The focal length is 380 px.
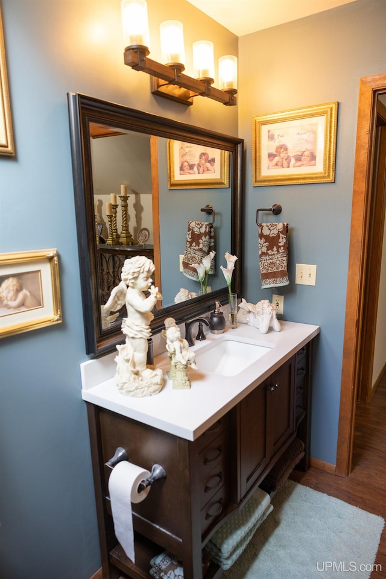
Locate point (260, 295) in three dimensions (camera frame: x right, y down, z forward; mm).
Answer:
(405, 34, 2312)

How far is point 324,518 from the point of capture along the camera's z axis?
1.88m

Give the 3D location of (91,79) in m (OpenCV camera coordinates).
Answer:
(-0.36, -0.74, 1.35)

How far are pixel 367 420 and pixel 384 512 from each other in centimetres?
91

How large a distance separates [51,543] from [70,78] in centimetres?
162

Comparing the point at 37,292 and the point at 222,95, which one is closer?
the point at 37,292

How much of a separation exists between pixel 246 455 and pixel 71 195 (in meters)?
1.20

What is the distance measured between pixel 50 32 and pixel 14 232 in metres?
0.64

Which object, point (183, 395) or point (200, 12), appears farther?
point (200, 12)

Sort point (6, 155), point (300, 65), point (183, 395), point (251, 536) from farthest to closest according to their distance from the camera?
1. point (300, 65)
2. point (251, 536)
3. point (183, 395)
4. point (6, 155)

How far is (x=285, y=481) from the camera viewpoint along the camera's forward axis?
2.03 metres

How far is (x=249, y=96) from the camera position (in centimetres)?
216

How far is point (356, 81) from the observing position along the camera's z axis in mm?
1841

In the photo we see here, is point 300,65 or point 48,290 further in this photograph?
point 300,65

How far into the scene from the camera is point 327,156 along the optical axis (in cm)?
195

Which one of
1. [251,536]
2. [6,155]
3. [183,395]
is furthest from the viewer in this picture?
[251,536]

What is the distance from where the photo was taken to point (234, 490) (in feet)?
4.90

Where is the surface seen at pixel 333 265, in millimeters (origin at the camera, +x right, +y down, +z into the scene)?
(743, -129, 2027)

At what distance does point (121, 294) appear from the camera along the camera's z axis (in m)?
1.42

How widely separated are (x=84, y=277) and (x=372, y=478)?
6.38 feet

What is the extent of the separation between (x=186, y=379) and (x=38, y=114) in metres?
1.01

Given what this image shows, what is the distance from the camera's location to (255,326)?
214cm

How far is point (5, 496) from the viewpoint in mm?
1212
